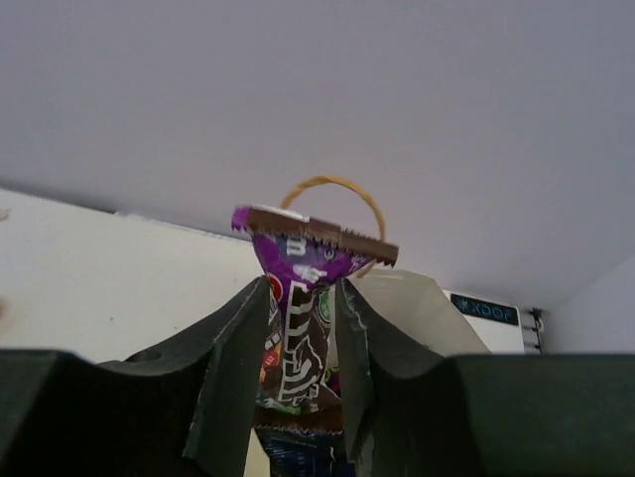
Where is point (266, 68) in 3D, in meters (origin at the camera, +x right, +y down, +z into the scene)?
(-0.051, -0.175, 0.384)

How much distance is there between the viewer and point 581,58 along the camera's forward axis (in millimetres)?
323

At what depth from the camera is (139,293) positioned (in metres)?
0.554

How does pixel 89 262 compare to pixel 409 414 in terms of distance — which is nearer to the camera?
pixel 409 414

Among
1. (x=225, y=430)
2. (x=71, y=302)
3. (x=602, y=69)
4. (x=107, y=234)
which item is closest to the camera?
(x=225, y=430)

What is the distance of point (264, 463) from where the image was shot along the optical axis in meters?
0.226

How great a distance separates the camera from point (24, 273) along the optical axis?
0.549 m

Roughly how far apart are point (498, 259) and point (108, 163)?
22.49 inches

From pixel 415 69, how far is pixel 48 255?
563 millimetres

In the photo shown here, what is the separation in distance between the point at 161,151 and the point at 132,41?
5.77 inches

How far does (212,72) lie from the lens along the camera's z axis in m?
0.398

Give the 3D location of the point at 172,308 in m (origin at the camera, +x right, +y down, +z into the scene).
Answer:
(-0.206, 0.091, 0.548)

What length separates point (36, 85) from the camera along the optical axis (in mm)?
454

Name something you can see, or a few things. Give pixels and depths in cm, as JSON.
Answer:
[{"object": "small purple packet", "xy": [306, 318], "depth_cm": 15.4}]

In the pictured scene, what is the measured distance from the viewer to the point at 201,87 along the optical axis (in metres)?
0.416

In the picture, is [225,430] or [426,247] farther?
[426,247]

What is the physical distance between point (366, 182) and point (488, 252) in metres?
0.211

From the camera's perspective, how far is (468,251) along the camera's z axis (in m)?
0.555
